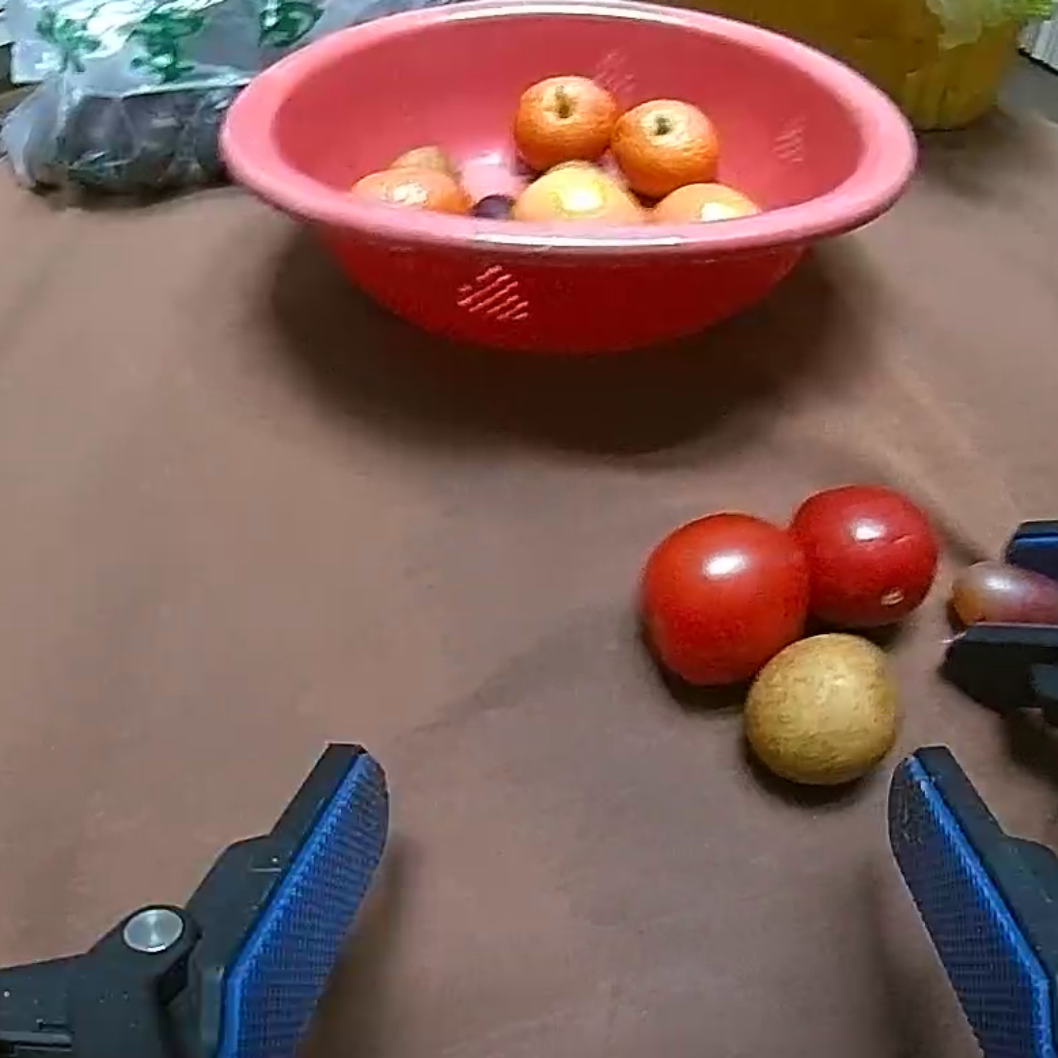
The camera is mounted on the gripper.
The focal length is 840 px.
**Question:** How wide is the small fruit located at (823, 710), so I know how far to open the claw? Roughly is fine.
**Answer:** 3 cm

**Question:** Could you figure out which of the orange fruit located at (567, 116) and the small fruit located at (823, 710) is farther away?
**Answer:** the orange fruit

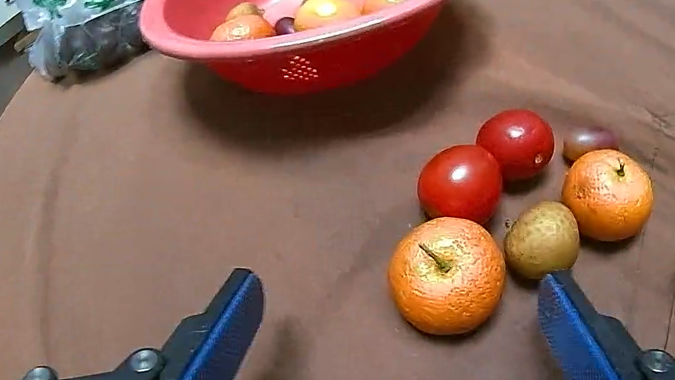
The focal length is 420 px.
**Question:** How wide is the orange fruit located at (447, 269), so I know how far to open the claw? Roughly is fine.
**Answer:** 4 cm

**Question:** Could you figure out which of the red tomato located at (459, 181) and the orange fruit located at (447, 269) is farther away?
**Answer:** the red tomato

